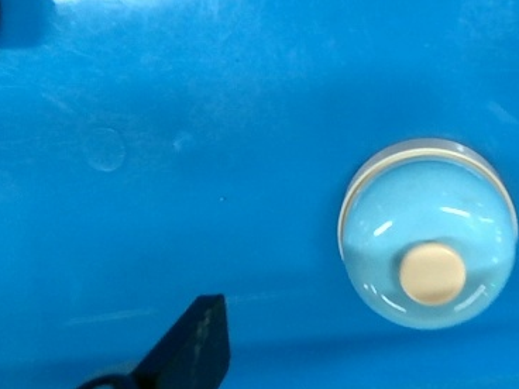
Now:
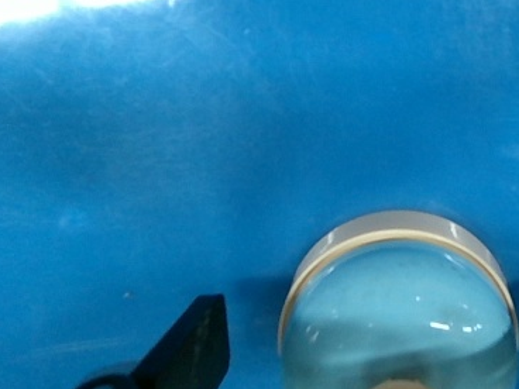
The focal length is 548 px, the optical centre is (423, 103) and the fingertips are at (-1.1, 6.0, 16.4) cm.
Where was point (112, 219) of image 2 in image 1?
[213, 141]
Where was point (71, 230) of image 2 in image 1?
[183, 149]
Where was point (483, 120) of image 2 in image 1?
[491, 71]
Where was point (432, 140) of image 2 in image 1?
[453, 85]
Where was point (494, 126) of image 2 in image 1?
[499, 77]
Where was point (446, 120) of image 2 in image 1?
[464, 70]
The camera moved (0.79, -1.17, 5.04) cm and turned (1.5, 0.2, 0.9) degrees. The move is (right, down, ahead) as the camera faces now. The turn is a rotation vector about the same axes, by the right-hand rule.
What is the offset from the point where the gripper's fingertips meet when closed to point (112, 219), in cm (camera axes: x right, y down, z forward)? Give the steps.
In image 1: (213, 141)
Lens distortion: small
Corrected for the turn = (213, 141) rotated by (-1.5, -0.2, -0.9) degrees = (211, 159)
Disparity in x = 211 - 112 = 99 px
Pixels from centre = 211 - 423 = -212 px
Depth = (focal length × move right - pixels from centre × move ahead) / disparity = (548 × 0.79 - (-212) × 5.04) / 99 = (432.92 - (-1068.48)) / 99 = 1501.4 / 99 = 15.2 cm
Right of the camera = (x - centre x) × depth / focal length = (112 - 423) × 15.2 / 548 = -8.6 cm
Down from the camera = (y - centre y) × depth / focal length = (219 - 103) × 15.2 / 548 = 3.2 cm
Offset = (right, down, depth) - fingertips = (-8.6, 3.2, 15.2) - (-1.1, 6.0, 16.4) = (-7.5, -2.8, -1.2) cm
Would the fingertips close on that exact spot? no
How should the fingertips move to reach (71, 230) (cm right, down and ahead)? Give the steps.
In image 1: (183, 149)
Lens distortion: small
Corrected for the turn = (183, 149) rotated by (-1.5, -0.2, -0.9) degrees = (181, 167)
Disparity in x = 181 - 71 = 110 px
Pixels from centre = 181 - 423 = -242 px
Depth = (focal length × move right - pixels from centre × move ahead) / disparity = (548 × 0.79 - (-242) × 5.04) / 110 = (432.92 - (-1219.68)) / 110 = 1652.6 / 110 = 15.0 cm
Right of the camera ≈ -9.8 cm
Down from the camera ≈ 3.5 cm
Offset = (right, down, depth) - fingertips = (-9.8, 3.5, 15.0) - (-1.1, 6.0, 16.4) = (-8.7, -2.5, -1.4) cm
Would the fingertips close on that exact spot? no
